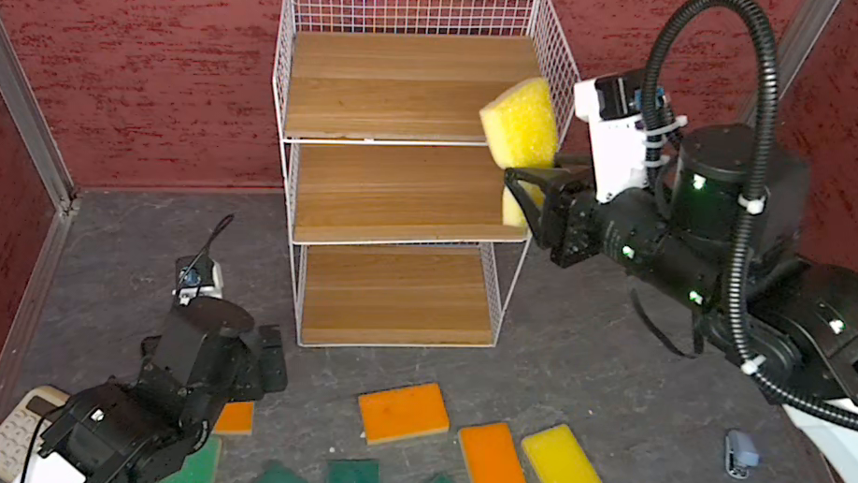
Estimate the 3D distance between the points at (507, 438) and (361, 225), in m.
0.359
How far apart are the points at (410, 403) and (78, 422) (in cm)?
54.4
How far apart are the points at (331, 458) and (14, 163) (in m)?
0.715
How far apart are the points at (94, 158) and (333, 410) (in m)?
0.649
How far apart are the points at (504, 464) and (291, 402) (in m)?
0.309
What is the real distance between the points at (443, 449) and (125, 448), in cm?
54.7
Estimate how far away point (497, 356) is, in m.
1.028
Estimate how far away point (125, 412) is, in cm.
50.1
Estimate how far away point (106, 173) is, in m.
1.256
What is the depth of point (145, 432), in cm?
48.9
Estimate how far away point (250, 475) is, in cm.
90.9
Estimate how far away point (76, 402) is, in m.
0.503
